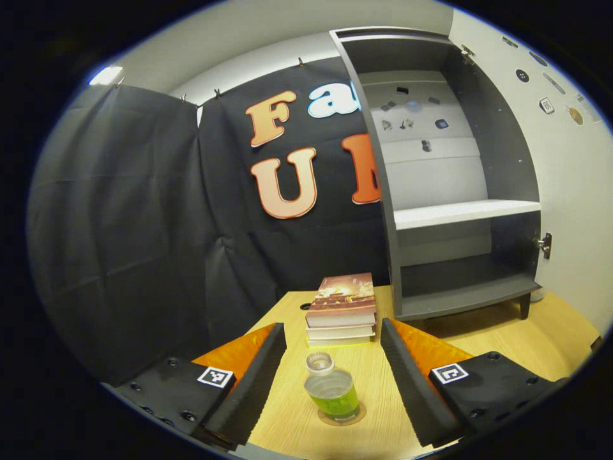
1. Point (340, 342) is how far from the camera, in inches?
17.4 inches
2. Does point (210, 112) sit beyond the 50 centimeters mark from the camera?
Yes
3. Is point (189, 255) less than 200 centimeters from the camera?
Yes
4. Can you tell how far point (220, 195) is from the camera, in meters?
0.919 meters
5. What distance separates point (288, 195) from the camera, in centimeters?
83.1 centimeters
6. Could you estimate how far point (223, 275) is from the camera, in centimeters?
87.2 centimeters
